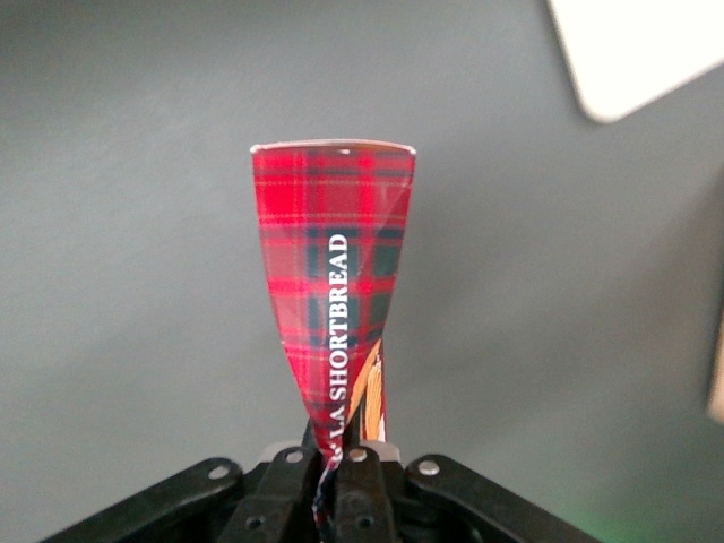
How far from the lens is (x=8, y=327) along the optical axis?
39.3cm

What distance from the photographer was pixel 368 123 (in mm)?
416

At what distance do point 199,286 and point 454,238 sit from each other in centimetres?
26.0

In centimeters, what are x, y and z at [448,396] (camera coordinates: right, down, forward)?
(9.6, 13.7, 50.6)

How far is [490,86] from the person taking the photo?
432 mm

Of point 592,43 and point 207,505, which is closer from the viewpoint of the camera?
point 207,505

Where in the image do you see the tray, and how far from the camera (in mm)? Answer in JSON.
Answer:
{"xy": [635, 51], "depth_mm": 449}

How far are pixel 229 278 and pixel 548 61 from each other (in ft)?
1.257

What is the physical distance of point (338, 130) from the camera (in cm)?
41.2

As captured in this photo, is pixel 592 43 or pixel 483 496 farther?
pixel 592 43

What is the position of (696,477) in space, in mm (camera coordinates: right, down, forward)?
(469, 284, 620)

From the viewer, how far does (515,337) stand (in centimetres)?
50.5

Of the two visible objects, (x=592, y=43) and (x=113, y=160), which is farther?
(x=592, y=43)

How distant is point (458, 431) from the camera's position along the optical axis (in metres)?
0.520

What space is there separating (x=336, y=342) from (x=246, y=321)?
34.3 centimetres

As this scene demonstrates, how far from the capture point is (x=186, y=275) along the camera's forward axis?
0.414 meters

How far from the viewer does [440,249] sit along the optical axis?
1.512ft

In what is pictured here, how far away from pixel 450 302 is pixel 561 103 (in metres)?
0.236
